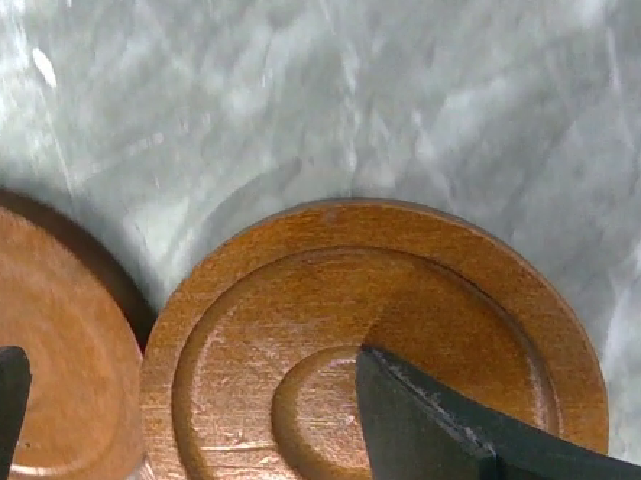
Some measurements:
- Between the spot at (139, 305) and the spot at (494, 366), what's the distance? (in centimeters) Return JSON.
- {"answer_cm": 9.2}
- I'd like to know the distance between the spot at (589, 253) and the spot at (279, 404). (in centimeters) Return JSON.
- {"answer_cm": 7.9}
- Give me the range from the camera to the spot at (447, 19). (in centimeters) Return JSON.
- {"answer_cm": 13.6}
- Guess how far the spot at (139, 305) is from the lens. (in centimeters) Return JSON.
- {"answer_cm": 16.9}
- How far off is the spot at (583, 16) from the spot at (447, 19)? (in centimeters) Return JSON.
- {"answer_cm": 2.5}
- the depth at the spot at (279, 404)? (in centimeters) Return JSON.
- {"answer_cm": 15.7}
